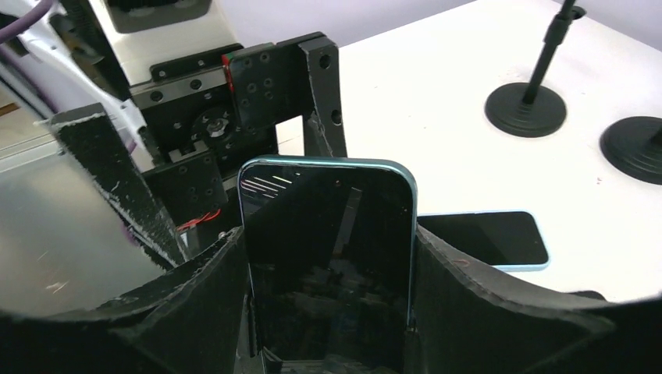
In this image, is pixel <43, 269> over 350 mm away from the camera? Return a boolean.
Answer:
True
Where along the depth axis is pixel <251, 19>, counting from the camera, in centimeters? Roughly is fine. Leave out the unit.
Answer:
67
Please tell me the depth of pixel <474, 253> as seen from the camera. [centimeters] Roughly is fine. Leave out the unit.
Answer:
39
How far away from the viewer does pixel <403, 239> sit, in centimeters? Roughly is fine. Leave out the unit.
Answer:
12
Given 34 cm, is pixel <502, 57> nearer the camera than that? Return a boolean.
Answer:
False
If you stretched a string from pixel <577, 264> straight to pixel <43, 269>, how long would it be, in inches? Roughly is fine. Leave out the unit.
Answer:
27
